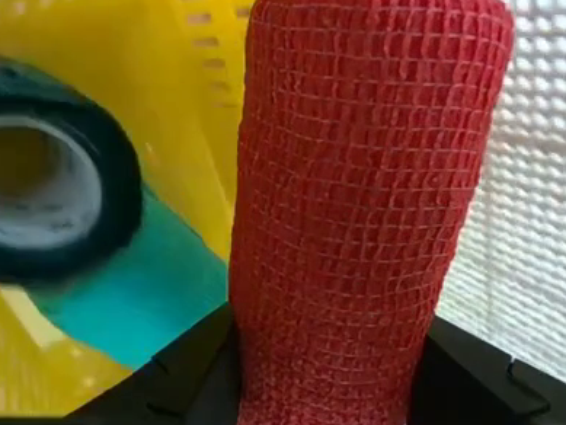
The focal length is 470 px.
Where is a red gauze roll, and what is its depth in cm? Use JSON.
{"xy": [380, 50], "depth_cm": 5.7}
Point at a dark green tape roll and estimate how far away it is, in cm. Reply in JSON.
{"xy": [28, 237], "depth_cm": 9.8}
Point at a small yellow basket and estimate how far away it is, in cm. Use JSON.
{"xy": [131, 31], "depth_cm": 14.0}
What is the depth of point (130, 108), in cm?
14.8
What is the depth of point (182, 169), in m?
0.165
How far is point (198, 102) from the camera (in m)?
0.159
